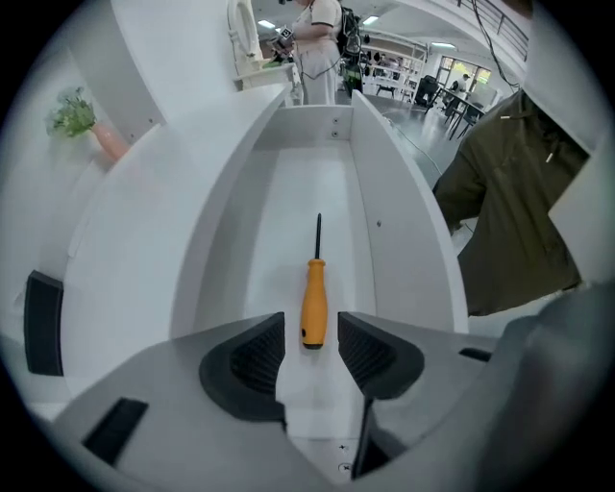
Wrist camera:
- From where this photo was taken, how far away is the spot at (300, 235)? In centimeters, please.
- 19.7 cm
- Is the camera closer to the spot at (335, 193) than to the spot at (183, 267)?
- No
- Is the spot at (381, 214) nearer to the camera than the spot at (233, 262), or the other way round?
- The spot at (381, 214)
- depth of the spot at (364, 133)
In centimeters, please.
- 18.7 cm
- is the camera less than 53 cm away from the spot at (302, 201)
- Yes
